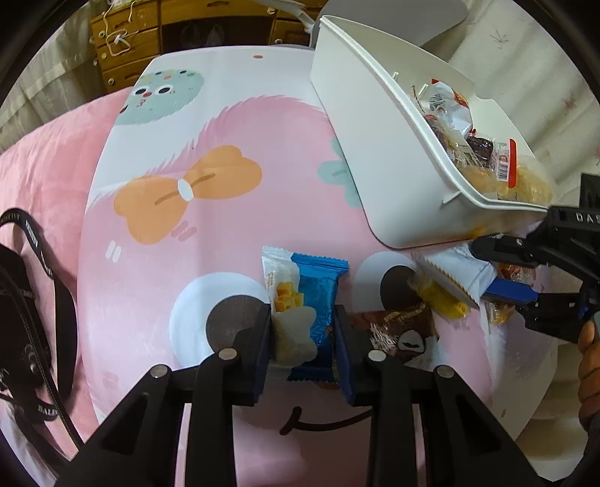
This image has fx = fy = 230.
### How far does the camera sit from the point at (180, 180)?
143 millimetres

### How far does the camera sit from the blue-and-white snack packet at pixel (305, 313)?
114 millimetres

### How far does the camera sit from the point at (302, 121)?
186 millimetres

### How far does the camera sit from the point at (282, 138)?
174 millimetres

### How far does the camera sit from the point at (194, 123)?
162 millimetres

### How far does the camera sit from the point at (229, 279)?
131 millimetres

